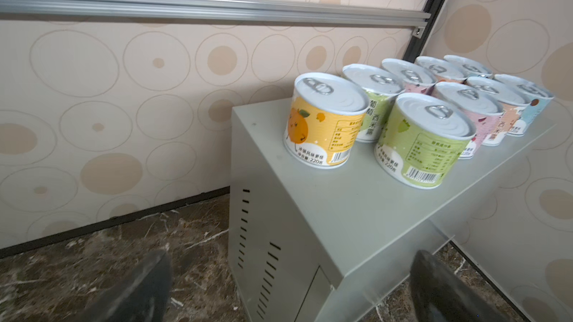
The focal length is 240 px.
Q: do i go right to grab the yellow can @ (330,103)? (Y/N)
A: Y.
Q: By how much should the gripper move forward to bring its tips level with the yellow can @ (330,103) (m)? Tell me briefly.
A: The approach-axis offset between the TCP and the yellow can @ (330,103) is 0.143 metres.
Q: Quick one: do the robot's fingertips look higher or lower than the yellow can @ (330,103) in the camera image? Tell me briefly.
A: The robot's fingertips are lower in the camera image.
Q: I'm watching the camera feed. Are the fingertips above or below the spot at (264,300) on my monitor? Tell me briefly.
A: In the camera image, the fingertips are above the spot at (264,300).
